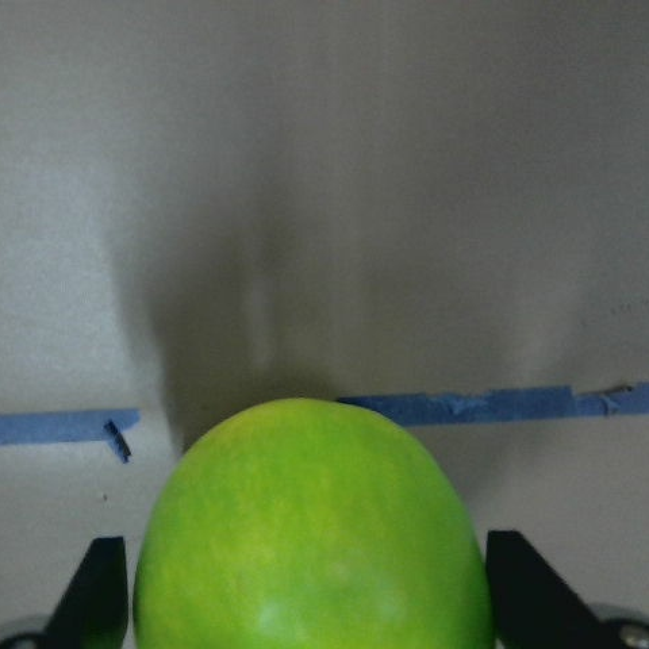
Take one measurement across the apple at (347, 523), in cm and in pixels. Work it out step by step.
Physical size: about 7.1 cm
Opposite edges: (149, 523), (471, 523)
Size in the image = 471 - 149 = 322 px
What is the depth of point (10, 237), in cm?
14.2
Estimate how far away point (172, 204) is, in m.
0.138
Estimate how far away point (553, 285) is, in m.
0.145
